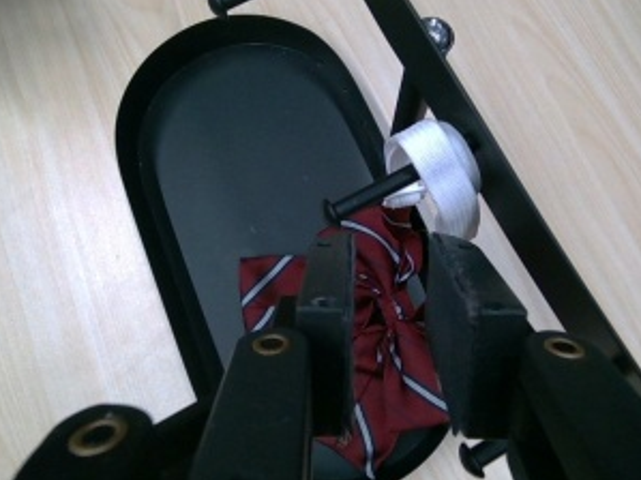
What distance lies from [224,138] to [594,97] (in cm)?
26.0

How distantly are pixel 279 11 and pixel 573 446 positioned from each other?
34.7cm

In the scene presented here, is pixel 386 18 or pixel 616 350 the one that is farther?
pixel 386 18

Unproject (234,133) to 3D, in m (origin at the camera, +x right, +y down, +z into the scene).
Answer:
(-0.057, -0.071, 0.316)

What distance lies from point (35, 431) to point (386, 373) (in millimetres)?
211

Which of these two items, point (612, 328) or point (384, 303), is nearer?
point (612, 328)

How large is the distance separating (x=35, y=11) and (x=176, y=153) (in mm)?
157

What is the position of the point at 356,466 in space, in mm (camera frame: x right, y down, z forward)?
(21, 130, 268)

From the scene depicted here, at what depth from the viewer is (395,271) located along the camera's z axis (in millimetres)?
272

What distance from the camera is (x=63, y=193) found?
1.031 feet

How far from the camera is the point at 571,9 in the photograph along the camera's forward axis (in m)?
0.33

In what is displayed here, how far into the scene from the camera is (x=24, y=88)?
33.2 cm

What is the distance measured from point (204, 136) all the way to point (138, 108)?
4.7cm

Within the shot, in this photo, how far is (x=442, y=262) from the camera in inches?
3.55

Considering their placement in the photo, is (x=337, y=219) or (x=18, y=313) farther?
(x=18, y=313)

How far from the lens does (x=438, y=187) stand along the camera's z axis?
0.372 feet

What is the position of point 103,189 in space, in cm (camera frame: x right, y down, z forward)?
(-14.2, -3.3, 31.4)

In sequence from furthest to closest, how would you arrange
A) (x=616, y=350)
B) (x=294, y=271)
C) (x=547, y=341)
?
(x=294, y=271)
(x=616, y=350)
(x=547, y=341)

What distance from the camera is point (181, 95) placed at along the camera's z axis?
32.4 centimetres

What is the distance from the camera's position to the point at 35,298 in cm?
30.0

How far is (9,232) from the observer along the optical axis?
31.0 centimetres

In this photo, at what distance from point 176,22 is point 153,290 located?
0.19m

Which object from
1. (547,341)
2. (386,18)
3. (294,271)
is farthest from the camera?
(294,271)
